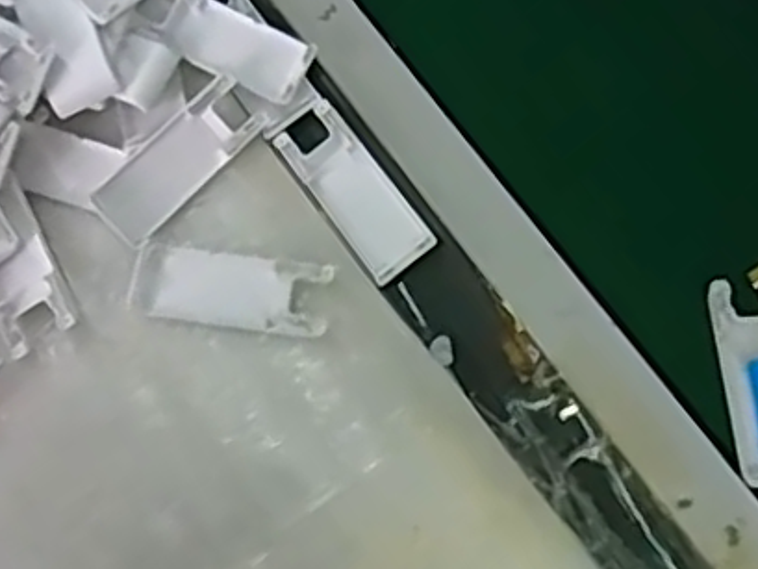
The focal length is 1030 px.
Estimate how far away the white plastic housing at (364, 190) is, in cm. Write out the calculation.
Edge pixels: (288, 116), (410, 268)
True size ≈ 10.8 cm
Apparent size = √((410 - 288)² + (268 - 116)²) = 195 px
Depth = focal length · true size / apparent size = 1030 · 10.8 / 195 = 57.0 cm
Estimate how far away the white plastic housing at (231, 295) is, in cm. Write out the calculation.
Edge pixels: (130, 293), (324, 320)
True size ≈ 10.4 cm
Apparent size = √((324 - 130)² + (320 - 293)²) = 196 px
Depth = focal length · true size / apparent size = 1030 · 10.4 / 196 = 54.7 cm
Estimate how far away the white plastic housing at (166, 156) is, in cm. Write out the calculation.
Edge pixels: (109, 227), (246, 99)
True size ≈ 10.3 cm
Apparent size = √((246 - 109)² + (227 - 99)²) = 187 px
Depth = focal length · true size / apparent size = 1030 · 10.3 / 187 = 56.7 cm
